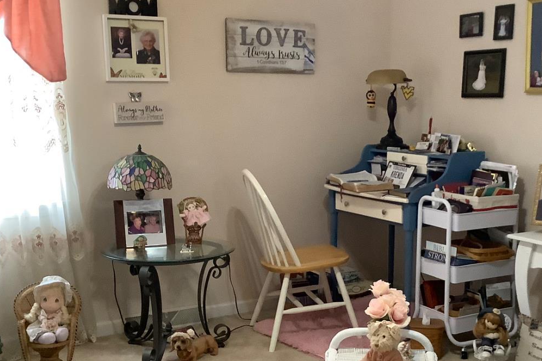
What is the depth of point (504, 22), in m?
3.83
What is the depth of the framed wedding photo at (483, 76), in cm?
384.6
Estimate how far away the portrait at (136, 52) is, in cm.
385.3
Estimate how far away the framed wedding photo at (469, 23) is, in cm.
405.2
